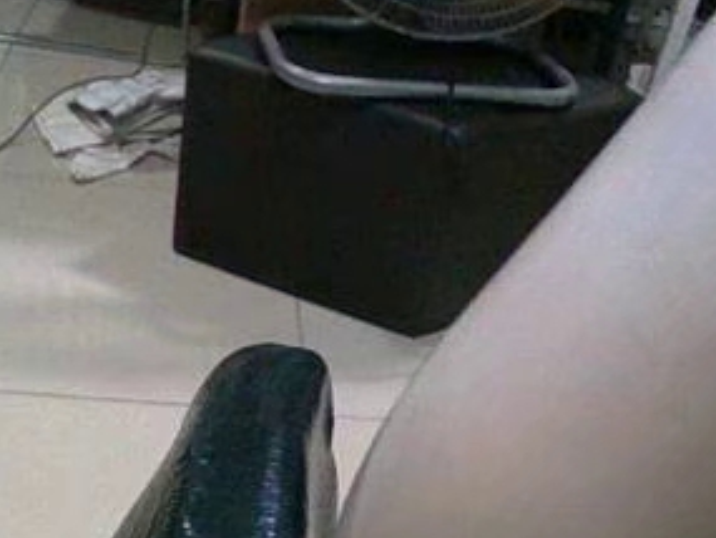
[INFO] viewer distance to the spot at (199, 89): 118cm.
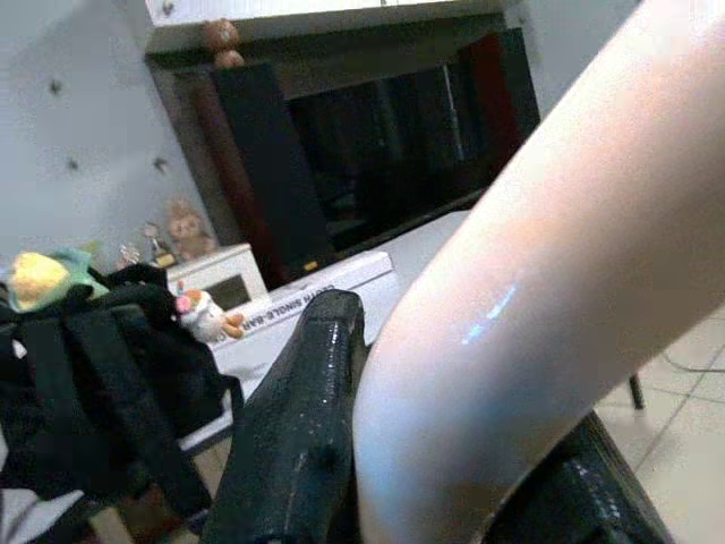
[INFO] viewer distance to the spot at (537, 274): 6cm.
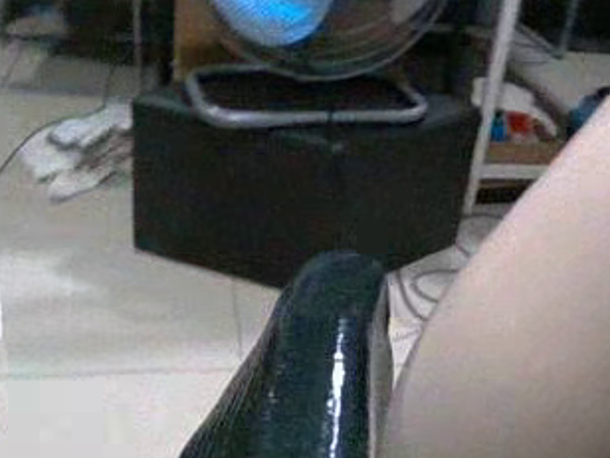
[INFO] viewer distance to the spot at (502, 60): 137cm.
